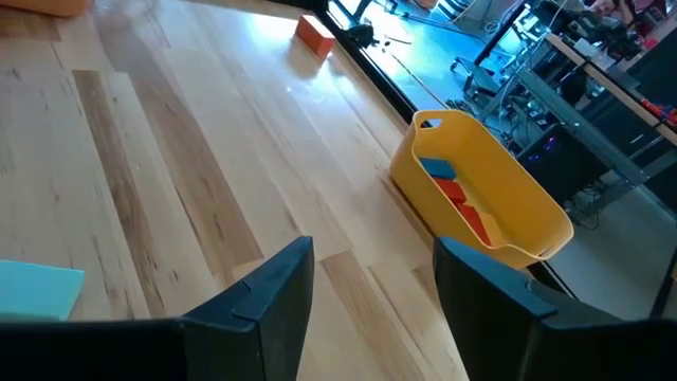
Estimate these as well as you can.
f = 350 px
<question>Compute the depth of the blue block at [438, 167] in camera coordinates. Roughly is fine.</question>
<answer>around 0.46 m</answer>
<question>Can you see if the blue block at [438, 167] is left of the fingertips?</question>
<answer>no</answer>
